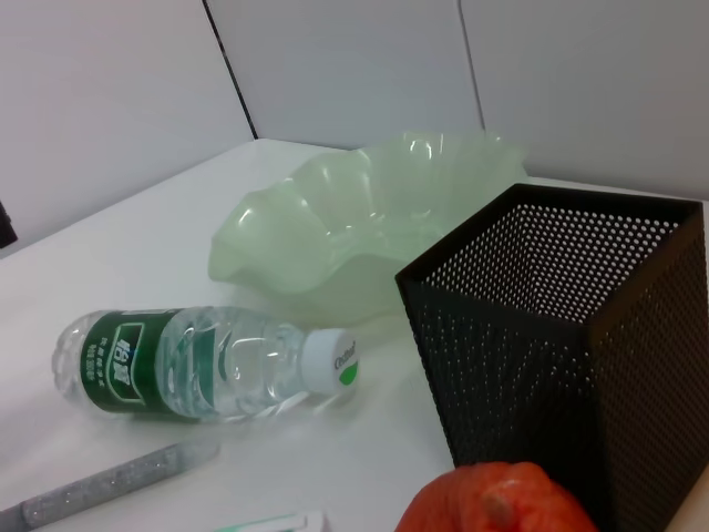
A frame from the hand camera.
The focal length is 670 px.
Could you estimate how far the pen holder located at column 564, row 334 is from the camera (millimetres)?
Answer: 180 mm
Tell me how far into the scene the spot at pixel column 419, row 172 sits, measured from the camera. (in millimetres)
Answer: 514 mm
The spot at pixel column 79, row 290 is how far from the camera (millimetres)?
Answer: 590 mm
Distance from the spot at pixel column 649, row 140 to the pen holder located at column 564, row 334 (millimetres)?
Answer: 315 mm
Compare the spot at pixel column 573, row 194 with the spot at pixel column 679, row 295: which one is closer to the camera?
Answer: The spot at pixel column 679, row 295
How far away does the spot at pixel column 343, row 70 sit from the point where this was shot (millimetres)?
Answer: 657 mm
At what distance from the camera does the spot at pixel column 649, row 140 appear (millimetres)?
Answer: 446 mm
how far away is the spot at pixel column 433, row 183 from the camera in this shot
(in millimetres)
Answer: 506 mm
